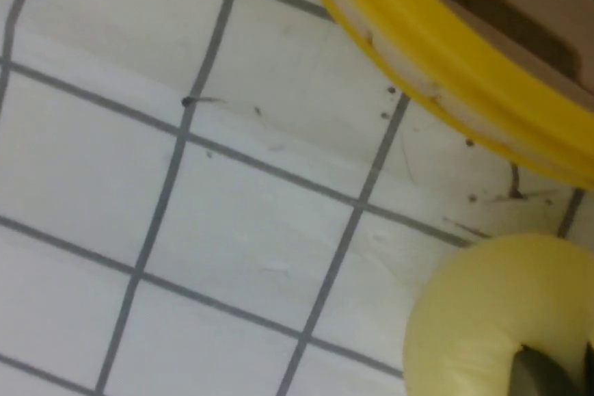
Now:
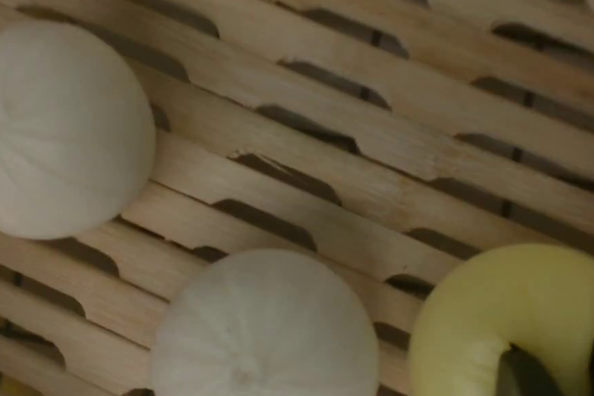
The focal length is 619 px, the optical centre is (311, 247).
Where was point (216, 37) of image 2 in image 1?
out of view
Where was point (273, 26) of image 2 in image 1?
out of view
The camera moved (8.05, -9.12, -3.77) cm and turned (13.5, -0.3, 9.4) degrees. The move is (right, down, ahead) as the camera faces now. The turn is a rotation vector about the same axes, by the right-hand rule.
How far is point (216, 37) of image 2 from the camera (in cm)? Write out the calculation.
Same point in image 1: out of view, so can't triangulate
Depth by eye ≈ 17.2 cm
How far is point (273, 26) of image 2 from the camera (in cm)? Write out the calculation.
Same point in image 1: out of view, so can't triangulate
Depth by eye ≈ 17.0 cm
